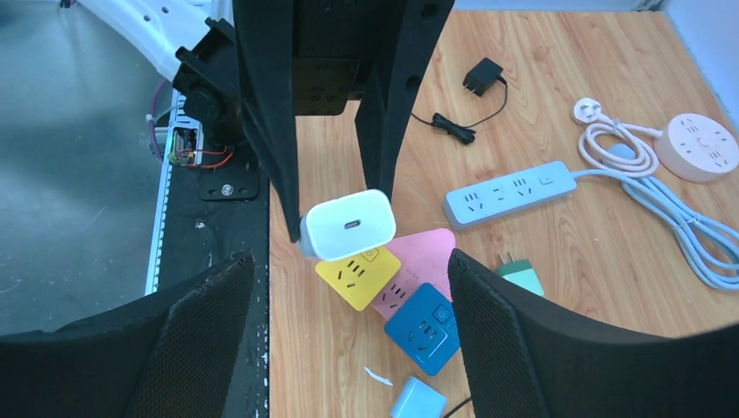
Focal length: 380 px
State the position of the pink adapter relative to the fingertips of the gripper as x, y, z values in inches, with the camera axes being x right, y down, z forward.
(2.6, 1.1, 10.0)

